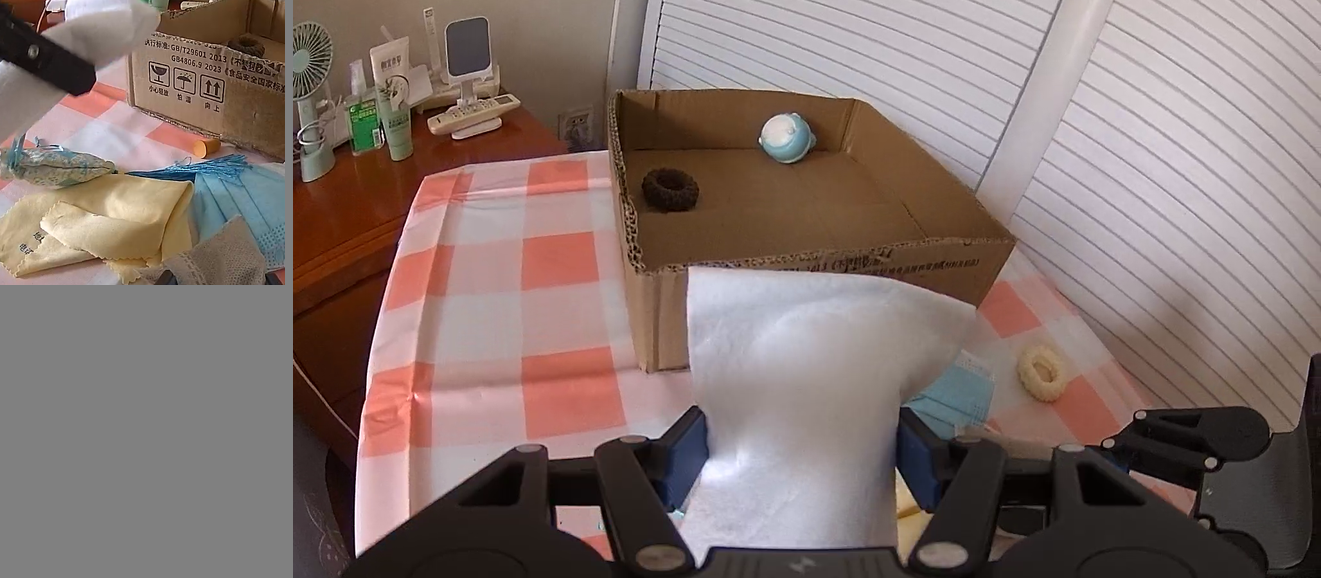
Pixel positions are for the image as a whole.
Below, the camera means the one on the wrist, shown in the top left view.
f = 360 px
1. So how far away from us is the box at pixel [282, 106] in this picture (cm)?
About 23.8 cm
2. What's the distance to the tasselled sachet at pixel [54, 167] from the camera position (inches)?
About 9.0 in
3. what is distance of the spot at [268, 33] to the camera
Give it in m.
About 0.460 m
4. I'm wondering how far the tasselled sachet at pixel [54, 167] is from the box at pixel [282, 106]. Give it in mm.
About 158 mm
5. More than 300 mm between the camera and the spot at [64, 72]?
No
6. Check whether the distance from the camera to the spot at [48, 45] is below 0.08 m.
No
